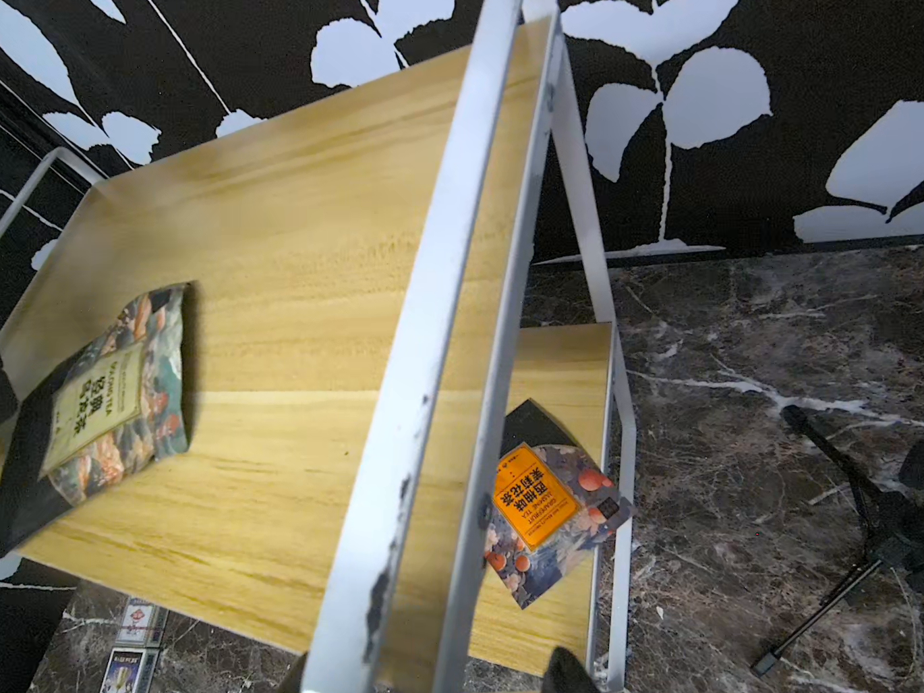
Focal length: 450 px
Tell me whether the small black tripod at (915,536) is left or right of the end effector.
right

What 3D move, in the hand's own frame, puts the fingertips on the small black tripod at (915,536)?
right by 10.6 inches / down by 3.4 inches / forward by 5.3 inches

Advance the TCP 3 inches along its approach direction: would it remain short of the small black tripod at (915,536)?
yep

